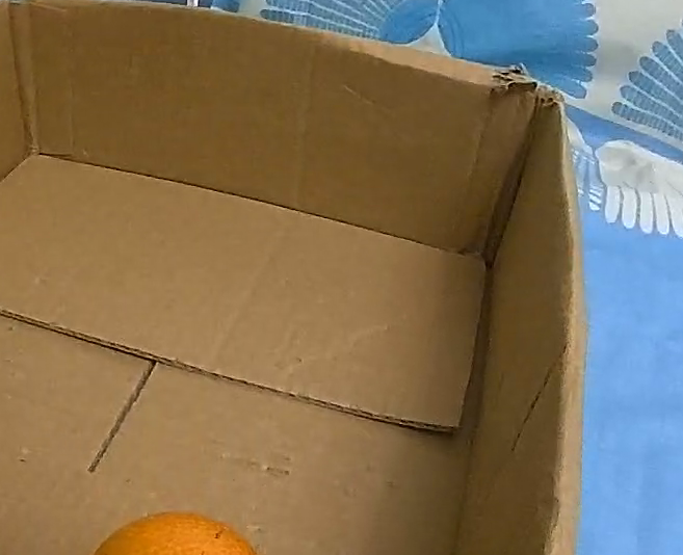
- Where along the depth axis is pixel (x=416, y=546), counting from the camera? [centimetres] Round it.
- 26 cm, roughly.
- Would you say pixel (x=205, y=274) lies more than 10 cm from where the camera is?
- yes
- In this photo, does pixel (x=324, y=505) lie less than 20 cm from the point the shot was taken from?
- no
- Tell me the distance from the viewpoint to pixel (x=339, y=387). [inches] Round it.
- Roughly 12 in.
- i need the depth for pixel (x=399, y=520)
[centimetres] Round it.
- 27 cm from the camera.
